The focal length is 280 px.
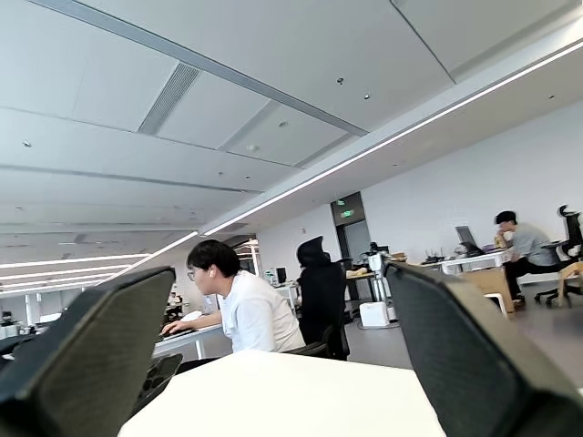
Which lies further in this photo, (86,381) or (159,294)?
(159,294)

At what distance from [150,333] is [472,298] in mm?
88

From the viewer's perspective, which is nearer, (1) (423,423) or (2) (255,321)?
(1) (423,423)

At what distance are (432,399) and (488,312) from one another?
0.104 feet

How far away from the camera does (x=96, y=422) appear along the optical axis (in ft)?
0.196

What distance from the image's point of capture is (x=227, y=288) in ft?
4.095

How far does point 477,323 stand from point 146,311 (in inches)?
3.32

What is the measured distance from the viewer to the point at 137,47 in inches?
71.89

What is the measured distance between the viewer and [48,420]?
4.9cm

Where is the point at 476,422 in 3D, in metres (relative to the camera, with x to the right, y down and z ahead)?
(0.042, 0.041, 0.061)

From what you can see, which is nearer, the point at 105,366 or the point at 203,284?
the point at 105,366

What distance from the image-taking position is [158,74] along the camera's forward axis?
2050mm

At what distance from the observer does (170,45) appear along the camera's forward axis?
1.870 meters

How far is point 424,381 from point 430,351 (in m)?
0.012

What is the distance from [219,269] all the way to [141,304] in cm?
118.7

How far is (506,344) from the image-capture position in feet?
0.185

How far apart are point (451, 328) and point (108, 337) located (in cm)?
8.1

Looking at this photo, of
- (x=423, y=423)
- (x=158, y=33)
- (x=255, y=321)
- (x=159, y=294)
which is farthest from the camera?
(x=158, y=33)

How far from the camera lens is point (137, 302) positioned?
75 millimetres

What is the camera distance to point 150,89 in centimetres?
215.9

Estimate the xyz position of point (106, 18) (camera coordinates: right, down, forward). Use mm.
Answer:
(-1080, -1309, 1616)

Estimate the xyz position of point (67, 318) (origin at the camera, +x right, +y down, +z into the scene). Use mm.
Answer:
(-48, 17, 60)

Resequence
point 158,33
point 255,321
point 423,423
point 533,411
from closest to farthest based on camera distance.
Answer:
point 533,411 → point 423,423 → point 255,321 → point 158,33
